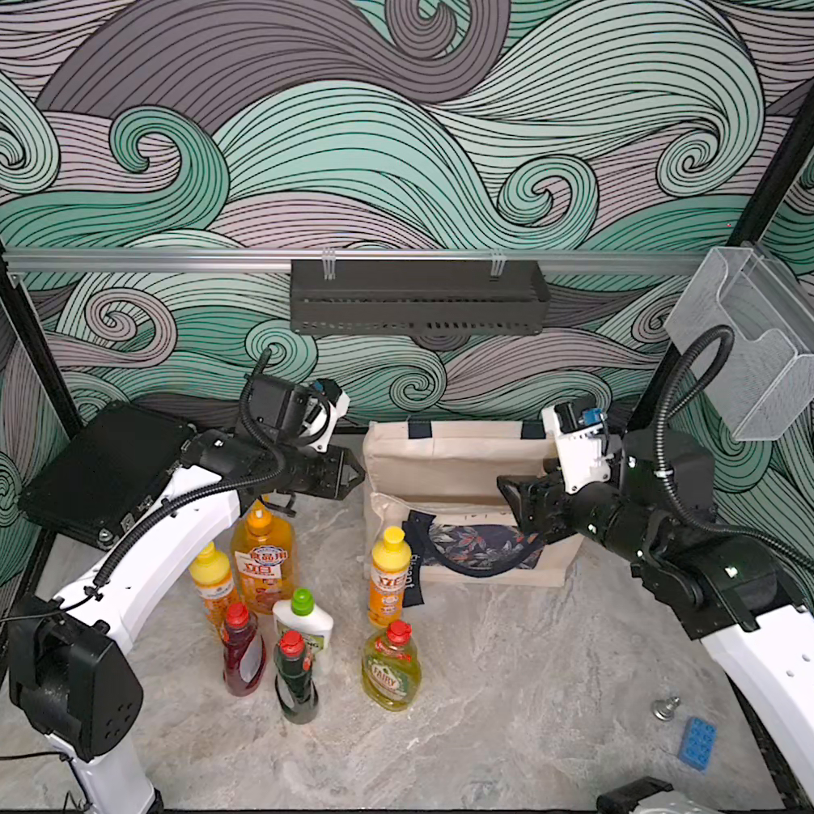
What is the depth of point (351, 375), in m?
1.184
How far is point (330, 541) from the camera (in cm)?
106.4
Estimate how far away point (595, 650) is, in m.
0.930
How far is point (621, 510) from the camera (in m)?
0.551
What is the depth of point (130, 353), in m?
1.132
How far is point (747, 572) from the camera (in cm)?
45.5
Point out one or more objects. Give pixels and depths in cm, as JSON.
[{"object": "blue toy brick", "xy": [697, 748], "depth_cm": 81.6}, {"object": "white bottle green cap", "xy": [300, 613], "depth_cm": 78.3}, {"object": "red liquid bottle red cap", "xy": [244, 666], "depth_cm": 80.3}, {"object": "yellow-green bottle red cap", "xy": [393, 671], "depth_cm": 79.1}, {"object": "small metal bolt", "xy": [663, 710], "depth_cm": 84.8}, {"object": "dark green bottle red cap", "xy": [298, 697], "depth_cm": 77.3}]
